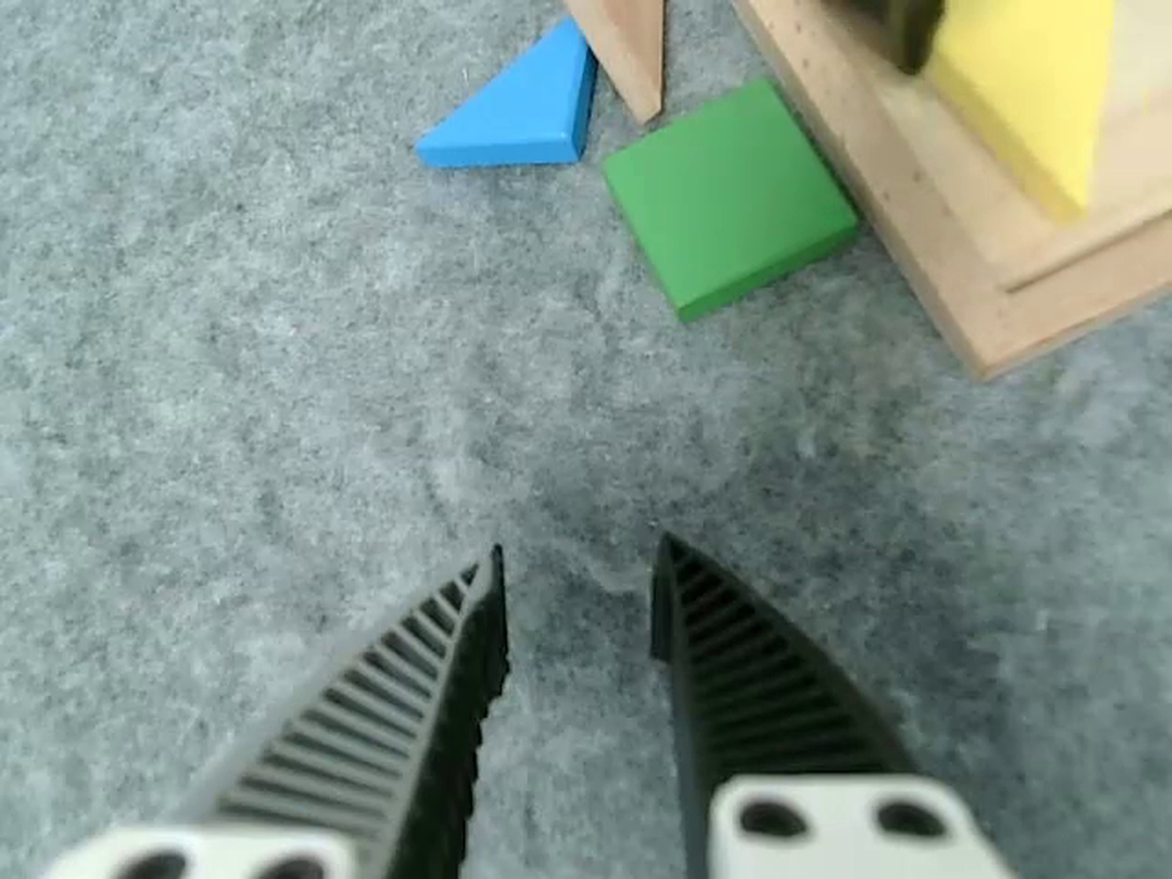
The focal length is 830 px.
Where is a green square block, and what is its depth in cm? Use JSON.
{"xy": [731, 195], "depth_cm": 14.4}
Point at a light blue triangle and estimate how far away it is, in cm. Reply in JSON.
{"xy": [517, 108], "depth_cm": 16.3}
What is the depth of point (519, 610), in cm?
14.7
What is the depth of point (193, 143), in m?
0.187
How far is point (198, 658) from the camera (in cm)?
15.9
